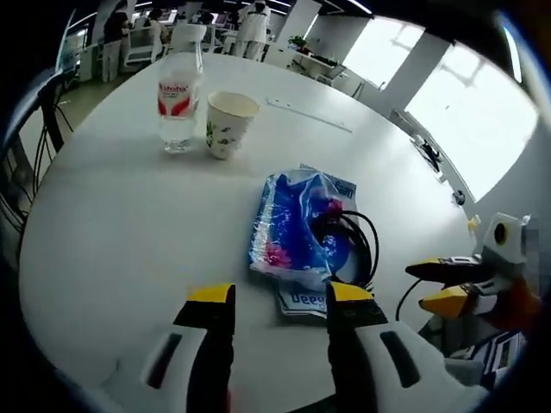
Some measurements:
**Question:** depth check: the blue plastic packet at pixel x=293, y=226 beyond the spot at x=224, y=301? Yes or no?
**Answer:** Yes

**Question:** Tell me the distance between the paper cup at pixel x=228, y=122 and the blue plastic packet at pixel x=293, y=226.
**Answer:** ~14.1 cm

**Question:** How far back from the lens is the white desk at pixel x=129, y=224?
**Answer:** ~15.0 cm

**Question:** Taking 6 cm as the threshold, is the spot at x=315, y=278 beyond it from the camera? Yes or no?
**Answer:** Yes

